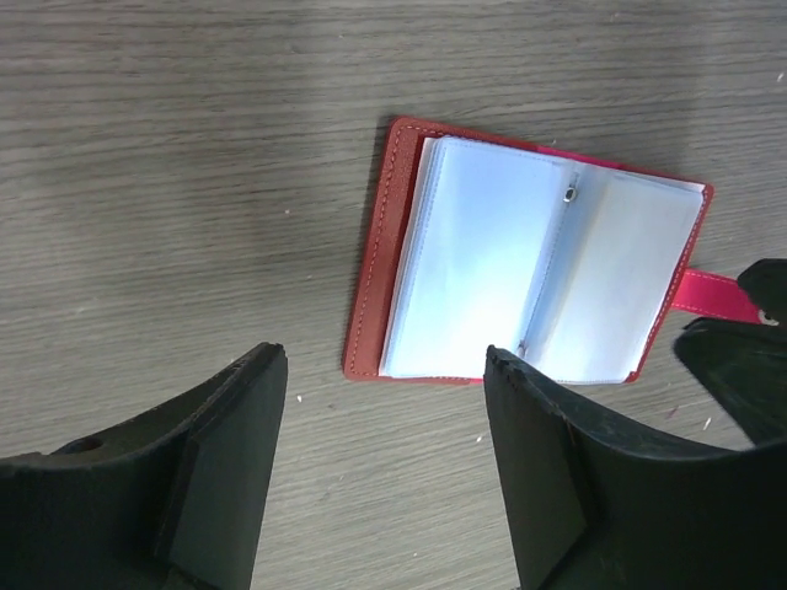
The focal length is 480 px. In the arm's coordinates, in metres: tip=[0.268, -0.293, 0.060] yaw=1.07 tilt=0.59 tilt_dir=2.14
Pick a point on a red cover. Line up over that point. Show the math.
Red cover: pixel (408, 132)
Spot straight below the gripper: (350, 306)
Error right in the image ≈ 0.021 m
Error up in the image ≈ 0.064 m
Image right, in the arm's axes = (cos(yaw), sin(yaw)) = (cos(1.07), sin(1.07)) = (0.480, 0.877)
Image up, in the arm's axes = (-sin(yaw), cos(yaw)) = (-0.877, 0.480)
Move = error right × image right + error up × image up = 0.021 × (0.480, 0.877) + 0.064 × (-0.877, 0.480) = (-0.046, 0.049) m
New position = tip + move = (0.268, -0.293) + (-0.046, 0.049) = (0.222, -0.244) m
Distance to move = √((-0.046)² + 0.049²) = 0.067 m
Lined up before moving (within 0.02 m)? 0.067 ≥ 0.02, so no
